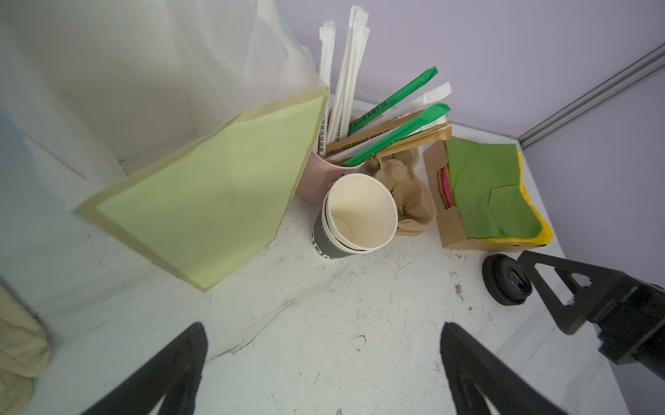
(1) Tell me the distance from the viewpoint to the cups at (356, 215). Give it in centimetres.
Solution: 34.8 centimetres
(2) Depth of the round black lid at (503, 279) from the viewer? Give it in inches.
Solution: 16.8 inches
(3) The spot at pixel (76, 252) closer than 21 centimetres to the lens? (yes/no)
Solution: no
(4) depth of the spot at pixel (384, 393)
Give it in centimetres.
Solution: 32.2 centimetres
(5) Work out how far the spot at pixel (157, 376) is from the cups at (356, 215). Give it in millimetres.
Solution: 297 millimetres
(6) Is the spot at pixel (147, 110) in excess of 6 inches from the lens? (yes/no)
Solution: yes
